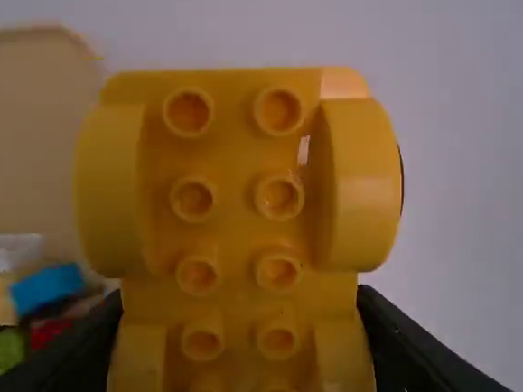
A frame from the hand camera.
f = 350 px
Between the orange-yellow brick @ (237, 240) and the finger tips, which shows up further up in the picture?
the orange-yellow brick @ (237, 240)

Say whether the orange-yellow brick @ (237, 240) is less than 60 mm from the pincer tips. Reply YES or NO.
YES

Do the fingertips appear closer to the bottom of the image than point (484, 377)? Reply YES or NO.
NO

